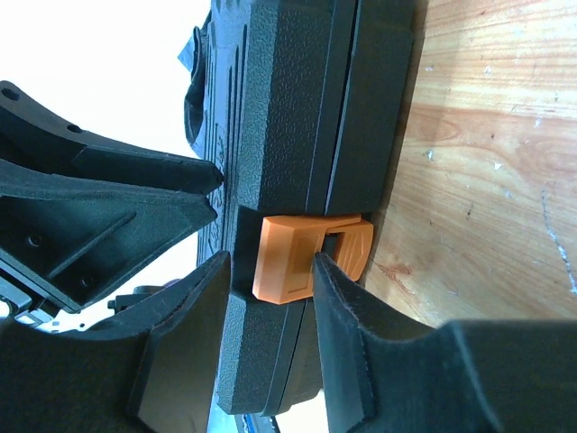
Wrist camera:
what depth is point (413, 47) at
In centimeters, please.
I'd estimate 14.1 cm.
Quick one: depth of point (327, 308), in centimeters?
I'd estimate 10.1 cm.
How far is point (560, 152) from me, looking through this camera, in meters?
That's 0.090 m.
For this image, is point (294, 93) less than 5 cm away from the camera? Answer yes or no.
No.
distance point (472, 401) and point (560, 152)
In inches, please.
3.4 in
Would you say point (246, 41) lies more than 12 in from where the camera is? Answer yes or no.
No.
